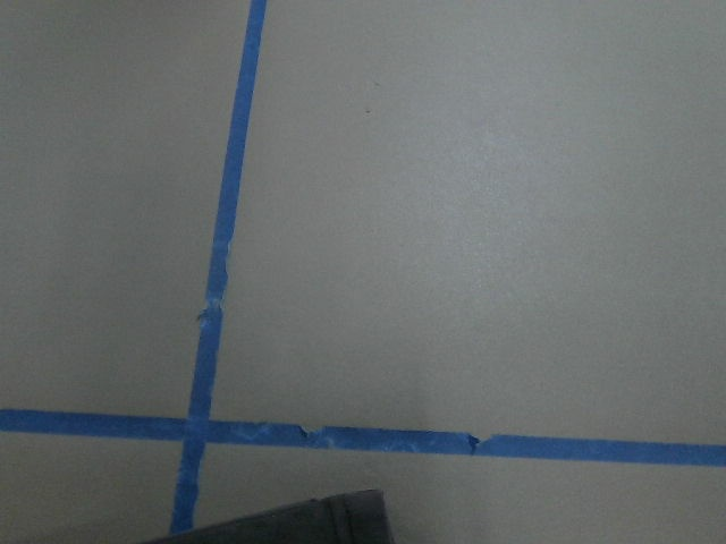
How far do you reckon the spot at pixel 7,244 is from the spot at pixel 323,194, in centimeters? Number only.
16.4
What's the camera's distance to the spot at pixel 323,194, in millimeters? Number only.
291
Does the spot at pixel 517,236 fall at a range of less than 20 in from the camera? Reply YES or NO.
YES
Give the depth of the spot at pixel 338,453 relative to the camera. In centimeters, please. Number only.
24.1
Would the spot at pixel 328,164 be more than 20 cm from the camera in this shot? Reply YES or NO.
YES
